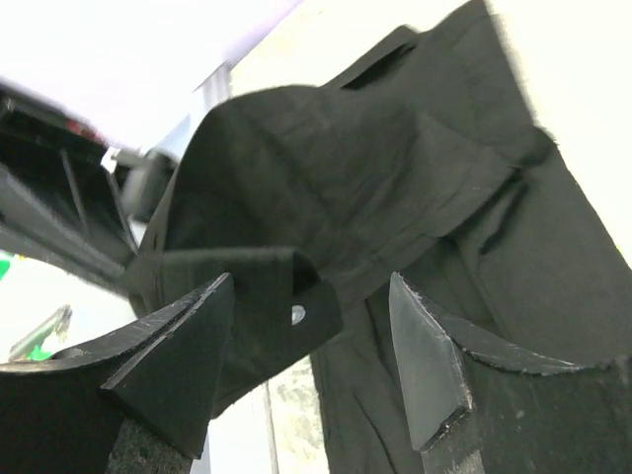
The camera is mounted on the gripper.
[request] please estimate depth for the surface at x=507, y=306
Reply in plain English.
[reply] Looking through the camera, the surface at x=507, y=306 is about 27.7 cm away.
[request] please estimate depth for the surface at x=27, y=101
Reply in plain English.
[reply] Looking through the camera, the surface at x=27, y=101 is about 18.0 cm away.
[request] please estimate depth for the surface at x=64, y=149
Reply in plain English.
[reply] Looking through the camera, the surface at x=64, y=149 is about 19.1 cm away.
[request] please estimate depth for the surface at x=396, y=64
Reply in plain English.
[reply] Looking through the camera, the surface at x=396, y=64 is about 40.6 cm away.
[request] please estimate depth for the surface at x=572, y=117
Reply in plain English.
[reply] Looking through the camera, the surface at x=572, y=117 is about 29.7 cm away.
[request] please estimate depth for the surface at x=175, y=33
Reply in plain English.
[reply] Looking through the camera, the surface at x=175, y=33 is about 60.2 cm away.
